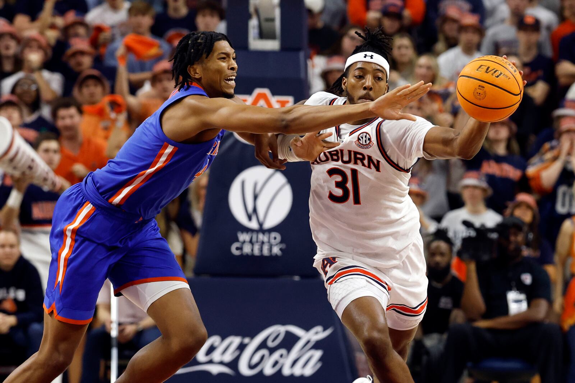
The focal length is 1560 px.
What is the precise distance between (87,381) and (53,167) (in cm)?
293

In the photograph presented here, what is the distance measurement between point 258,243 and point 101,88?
19.4 ft

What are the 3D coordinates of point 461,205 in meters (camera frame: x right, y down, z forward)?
(1.83, 0.15, 16.45)

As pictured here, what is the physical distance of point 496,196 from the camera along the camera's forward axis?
16.5 meters

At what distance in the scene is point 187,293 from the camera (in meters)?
8.70

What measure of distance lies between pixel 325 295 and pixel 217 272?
2.95 ft

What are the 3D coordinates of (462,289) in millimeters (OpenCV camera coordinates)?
(1567, 876, 14000)

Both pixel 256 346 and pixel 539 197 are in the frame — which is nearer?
pixel 256 346

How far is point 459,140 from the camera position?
26.2ft

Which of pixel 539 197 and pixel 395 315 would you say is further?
pixel 539 197

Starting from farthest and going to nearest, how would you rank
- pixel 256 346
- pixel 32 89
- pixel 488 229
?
pixel 32 89
pixel 488 229
pixel 256 346

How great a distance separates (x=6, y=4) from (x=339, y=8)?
461 cm

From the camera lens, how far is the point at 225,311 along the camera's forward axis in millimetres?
11687

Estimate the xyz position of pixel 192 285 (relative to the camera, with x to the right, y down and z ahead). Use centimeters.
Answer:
(-72, 71, 1178)

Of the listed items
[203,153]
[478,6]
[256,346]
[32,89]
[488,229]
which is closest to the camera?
[203,153]

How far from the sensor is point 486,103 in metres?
7.92

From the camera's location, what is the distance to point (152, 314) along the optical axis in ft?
28.2

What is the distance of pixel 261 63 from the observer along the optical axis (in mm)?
12336

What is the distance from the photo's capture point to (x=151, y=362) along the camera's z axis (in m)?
8.45

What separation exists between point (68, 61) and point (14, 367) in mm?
6391

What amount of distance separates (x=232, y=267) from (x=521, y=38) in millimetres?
8070

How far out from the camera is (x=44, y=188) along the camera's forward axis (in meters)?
14.8

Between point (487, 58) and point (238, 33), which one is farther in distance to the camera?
point (238, 33)
